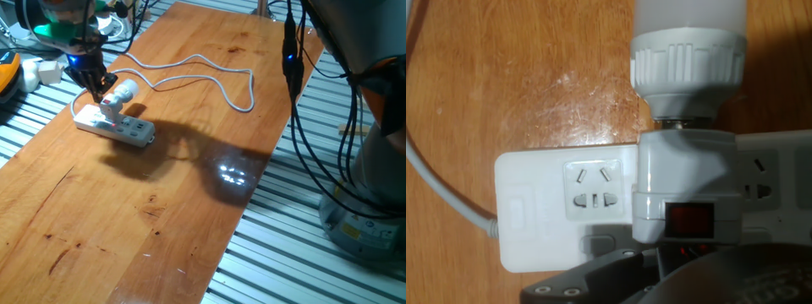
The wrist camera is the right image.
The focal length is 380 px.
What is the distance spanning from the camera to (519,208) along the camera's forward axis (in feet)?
0.722

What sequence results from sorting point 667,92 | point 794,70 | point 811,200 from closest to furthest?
point 667,92 < point 811,200 < point 794,70

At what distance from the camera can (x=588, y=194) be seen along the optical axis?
218mm

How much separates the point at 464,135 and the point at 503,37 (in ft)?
0.224

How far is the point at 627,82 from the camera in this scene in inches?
9.58

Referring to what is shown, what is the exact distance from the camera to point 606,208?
0.218 m

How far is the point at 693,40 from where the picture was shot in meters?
0.147

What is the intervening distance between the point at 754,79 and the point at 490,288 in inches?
8.50

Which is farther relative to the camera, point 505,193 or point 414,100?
point 414,100

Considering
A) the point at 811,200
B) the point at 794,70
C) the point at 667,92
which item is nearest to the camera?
the point at 667,92

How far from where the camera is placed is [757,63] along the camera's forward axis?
0.781 ft

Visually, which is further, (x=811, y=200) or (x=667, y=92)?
(x=811, y=200)

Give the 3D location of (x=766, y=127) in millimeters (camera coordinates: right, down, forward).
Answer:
(98, -15, 239)

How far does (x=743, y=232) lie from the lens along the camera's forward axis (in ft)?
0.688

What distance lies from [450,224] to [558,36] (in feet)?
0.469

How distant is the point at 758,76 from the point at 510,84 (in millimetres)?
156

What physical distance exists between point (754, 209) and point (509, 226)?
13.8cm

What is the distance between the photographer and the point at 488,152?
0.250 meters

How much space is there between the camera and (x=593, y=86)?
245mm

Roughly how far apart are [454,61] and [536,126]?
2.70 inches

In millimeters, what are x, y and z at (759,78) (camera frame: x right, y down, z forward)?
(93, -46, 238)

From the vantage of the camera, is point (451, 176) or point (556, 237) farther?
point (451, 176)

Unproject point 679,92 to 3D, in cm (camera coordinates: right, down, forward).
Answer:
(2.8, -2.4, 15.2)
